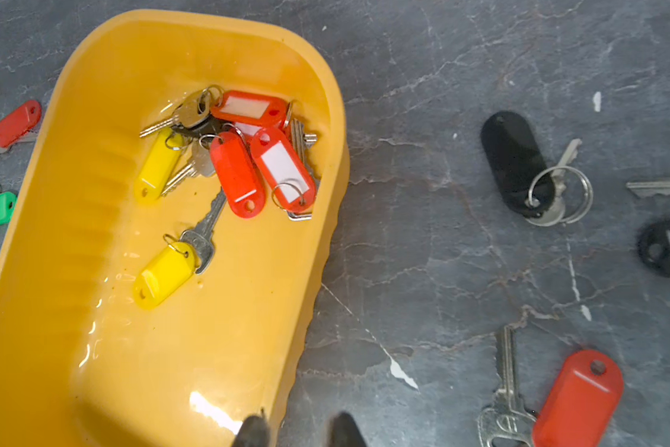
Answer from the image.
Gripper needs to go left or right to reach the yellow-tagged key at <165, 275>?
left
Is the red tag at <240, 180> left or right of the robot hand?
left
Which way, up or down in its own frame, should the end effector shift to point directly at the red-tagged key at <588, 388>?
down
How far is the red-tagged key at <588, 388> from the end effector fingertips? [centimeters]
14.5 cm
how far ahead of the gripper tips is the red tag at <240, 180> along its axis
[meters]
0.146 m
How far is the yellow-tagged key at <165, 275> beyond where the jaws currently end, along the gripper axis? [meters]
0.133 m
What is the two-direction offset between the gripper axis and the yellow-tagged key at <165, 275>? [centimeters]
left: 8.2 cm; down: 6.1 cm
